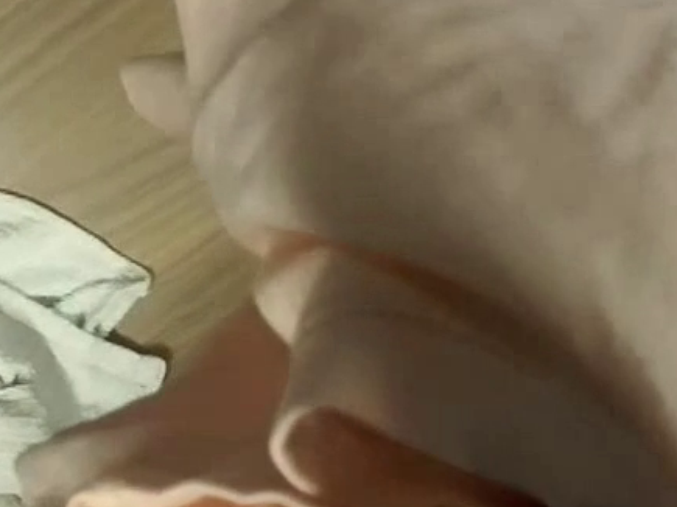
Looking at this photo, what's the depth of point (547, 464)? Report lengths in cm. ~13.8 centimeters
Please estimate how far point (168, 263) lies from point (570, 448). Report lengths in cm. ~53.8 centimeters
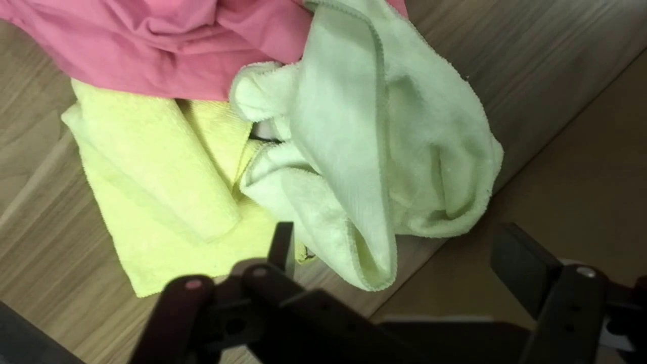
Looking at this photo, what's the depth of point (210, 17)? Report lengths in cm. ~22.9 centimeters
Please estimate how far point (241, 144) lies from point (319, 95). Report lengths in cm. ~7.9 centimeters
